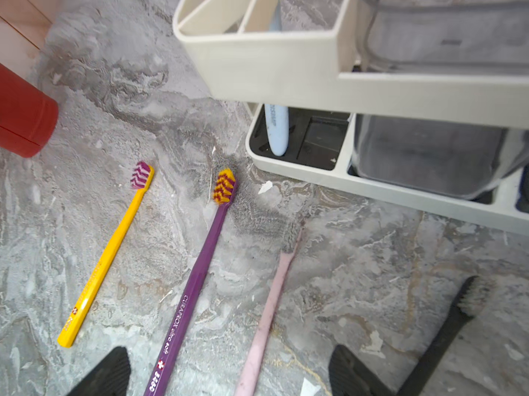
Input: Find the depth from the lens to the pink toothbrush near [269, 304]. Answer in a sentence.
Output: The z-distance from the camera to the pink toothbrush near [269, 304] is 17.0 cm.
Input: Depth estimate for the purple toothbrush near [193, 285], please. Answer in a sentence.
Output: The camera is separated from the purple toothbrush near [193, 285] by 19.4 cm.
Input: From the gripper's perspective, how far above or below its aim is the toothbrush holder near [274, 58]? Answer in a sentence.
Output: Looking through the wrist camera, the vertical separation between the gripper's forward line and the toothbrush holder is 9.7 cm up.
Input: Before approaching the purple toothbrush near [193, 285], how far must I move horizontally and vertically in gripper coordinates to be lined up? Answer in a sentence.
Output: In the gripper's frame, pointing the fingers straight at the purple toothbrush near [193, 285] calls for a shift of 3.0 cm left and 4.2 cm down.
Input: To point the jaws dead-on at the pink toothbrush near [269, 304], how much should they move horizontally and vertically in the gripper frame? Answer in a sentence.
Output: In the gripper's own frame, pointing the fingers straight at the pink toothbrush near [269, 304] calls for a shift of 2.5 cm right and 3.6 cm down.
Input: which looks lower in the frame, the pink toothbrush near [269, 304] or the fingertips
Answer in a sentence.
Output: The fingertips are lower in the frame.
